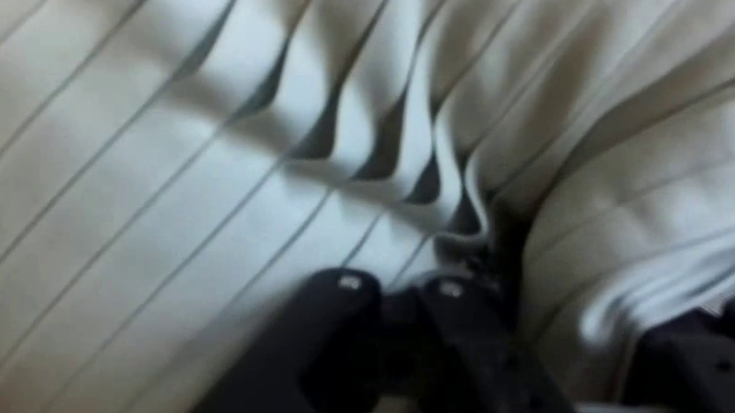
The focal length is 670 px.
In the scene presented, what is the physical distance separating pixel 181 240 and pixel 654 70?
0.091m

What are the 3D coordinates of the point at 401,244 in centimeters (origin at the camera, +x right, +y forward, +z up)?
(0.7, 13.6, -0.8)

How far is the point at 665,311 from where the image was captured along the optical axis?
0.382 feet

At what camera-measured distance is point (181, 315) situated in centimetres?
13.1

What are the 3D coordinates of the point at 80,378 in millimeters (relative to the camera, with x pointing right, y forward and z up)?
(-55, 133, -33)

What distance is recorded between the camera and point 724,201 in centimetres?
10.8

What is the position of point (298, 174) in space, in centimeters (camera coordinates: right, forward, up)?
(-1.3, 13.2, 0.6)

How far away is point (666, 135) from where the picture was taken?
4.41 inches

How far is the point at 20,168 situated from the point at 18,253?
0.016m

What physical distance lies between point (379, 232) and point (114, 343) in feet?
0.180

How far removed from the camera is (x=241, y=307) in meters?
0.131

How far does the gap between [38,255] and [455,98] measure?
0.083 m

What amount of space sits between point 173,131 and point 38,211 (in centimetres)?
2.9

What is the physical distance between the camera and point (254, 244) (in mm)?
130

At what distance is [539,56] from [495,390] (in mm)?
62

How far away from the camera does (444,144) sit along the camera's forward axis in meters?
0.129

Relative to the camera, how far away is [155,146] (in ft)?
0.419

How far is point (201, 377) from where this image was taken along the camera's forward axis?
13.2cm
